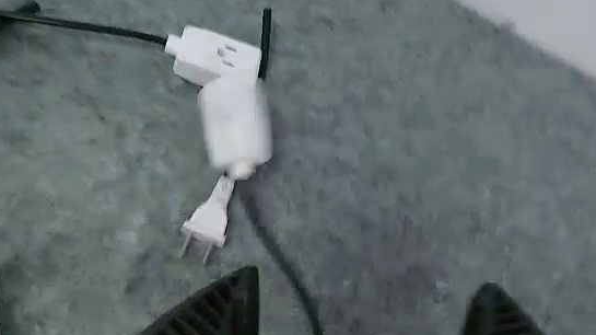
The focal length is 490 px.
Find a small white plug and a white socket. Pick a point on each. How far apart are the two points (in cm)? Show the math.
Small white plug: at (202, 227), depth ≈ 26.7 cm
White socket: at (213, 53), depth ≈ 30.0 cm
Gap across the image ≈ 10.3 cm
Depth gap = 30.0 − 26.7 = 3.3 cm
Total distance = √(gap across the image² + depth gap²) = √(10.3² + 3.3²) = 10.8 cm
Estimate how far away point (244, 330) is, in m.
0.113
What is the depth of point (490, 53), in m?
0.439
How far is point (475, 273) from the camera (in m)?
0.333
